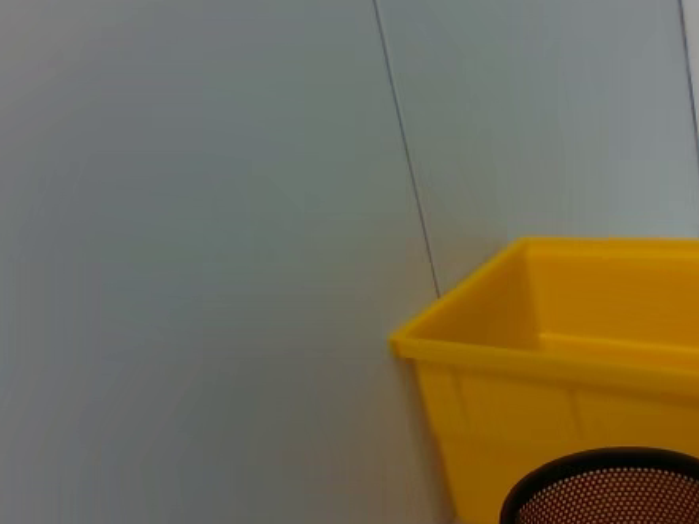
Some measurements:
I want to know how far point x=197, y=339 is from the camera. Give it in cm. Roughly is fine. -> Looks like 39 cm.
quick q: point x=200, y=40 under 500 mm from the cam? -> Yes
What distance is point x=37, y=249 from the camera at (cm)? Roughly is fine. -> The camera is 32 cm from point x=37, y=249.
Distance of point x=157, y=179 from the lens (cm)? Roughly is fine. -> Its depth is about 37 cm.
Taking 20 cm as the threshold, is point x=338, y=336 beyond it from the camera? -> Yes
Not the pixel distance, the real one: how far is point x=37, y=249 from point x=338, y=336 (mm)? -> About 171 mm apart.
